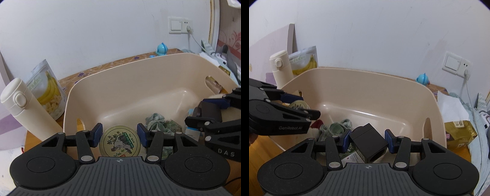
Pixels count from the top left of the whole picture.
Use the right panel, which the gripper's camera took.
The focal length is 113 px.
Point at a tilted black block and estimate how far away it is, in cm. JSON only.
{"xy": [369, 140], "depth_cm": 11.5}
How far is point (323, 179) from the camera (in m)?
0.044
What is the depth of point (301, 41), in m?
0.481
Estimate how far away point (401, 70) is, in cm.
47.6
